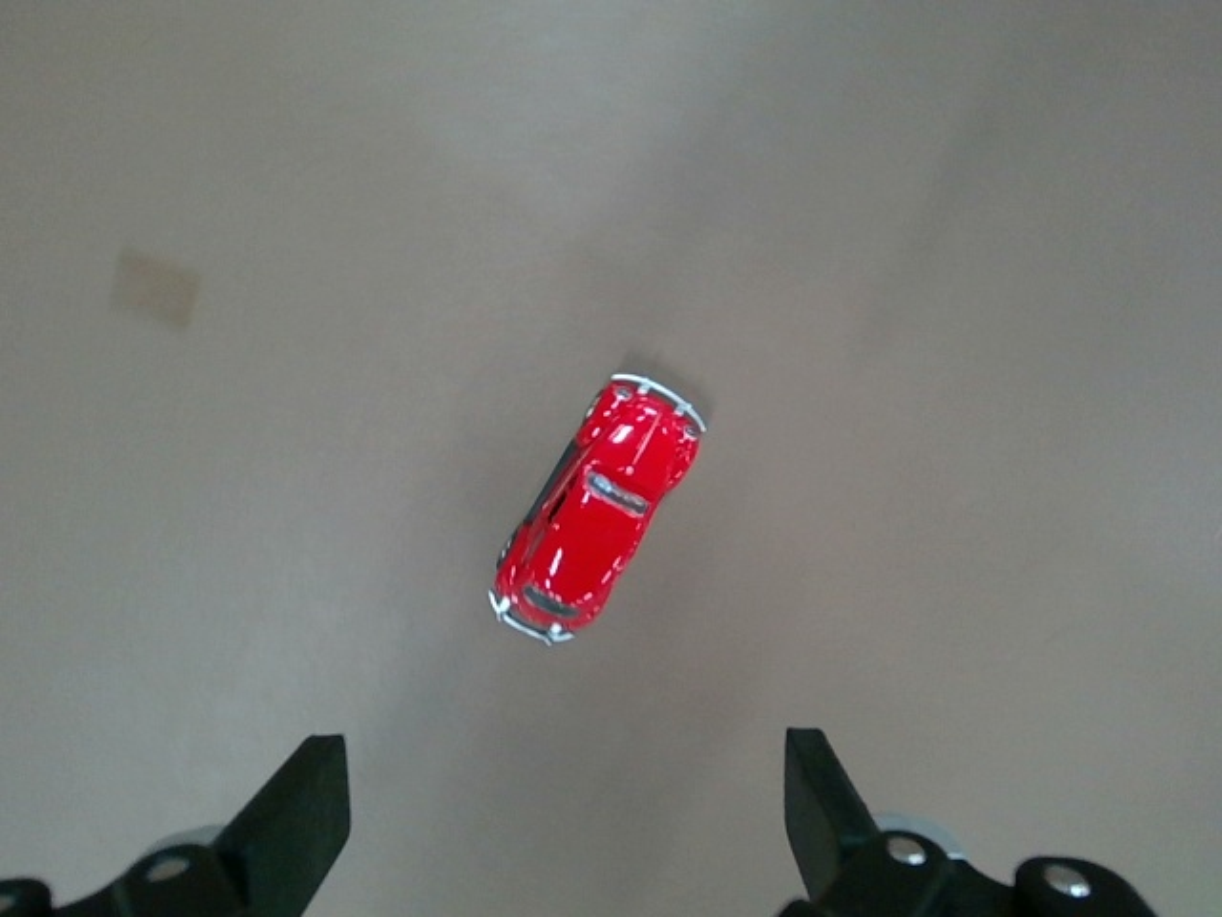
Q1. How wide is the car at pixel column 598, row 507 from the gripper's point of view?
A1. 45 millimeters

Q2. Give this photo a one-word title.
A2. Car

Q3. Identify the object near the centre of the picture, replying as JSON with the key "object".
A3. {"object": "red toy car"}

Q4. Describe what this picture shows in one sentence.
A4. A small red toy car with silver bumpers sits on a plain greyish surface, with two black gripper fingers visible at the bottom edge.

